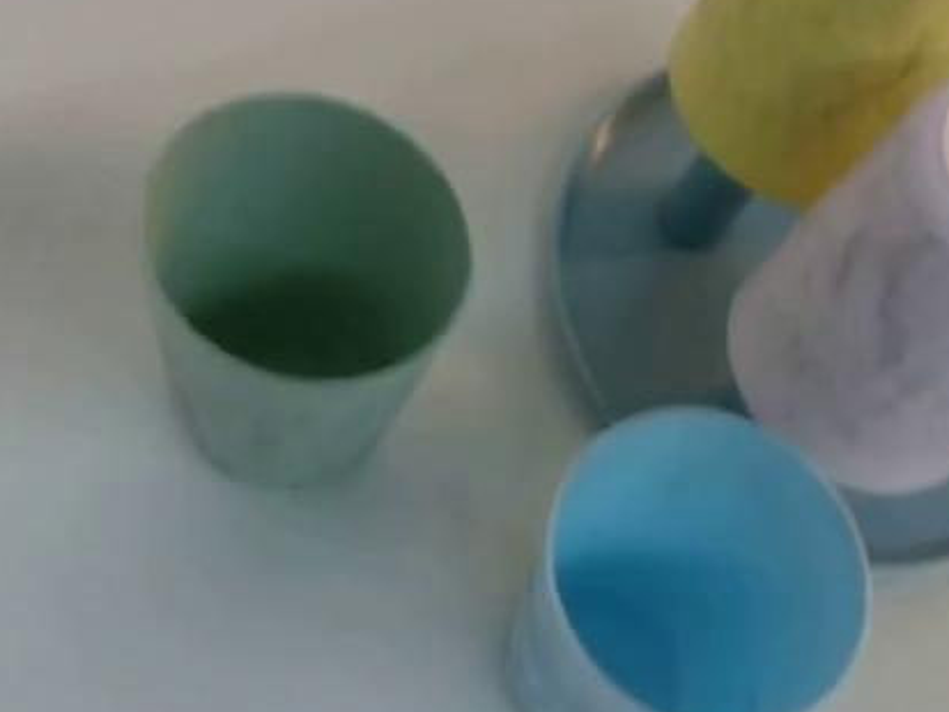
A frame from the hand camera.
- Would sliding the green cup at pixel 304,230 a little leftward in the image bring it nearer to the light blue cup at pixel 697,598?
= no
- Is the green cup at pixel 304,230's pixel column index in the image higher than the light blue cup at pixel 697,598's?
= no
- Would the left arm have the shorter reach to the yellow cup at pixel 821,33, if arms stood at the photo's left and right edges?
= no
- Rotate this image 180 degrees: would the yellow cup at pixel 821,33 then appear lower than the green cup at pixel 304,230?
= yes
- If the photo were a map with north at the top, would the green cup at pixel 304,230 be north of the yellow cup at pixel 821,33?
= no
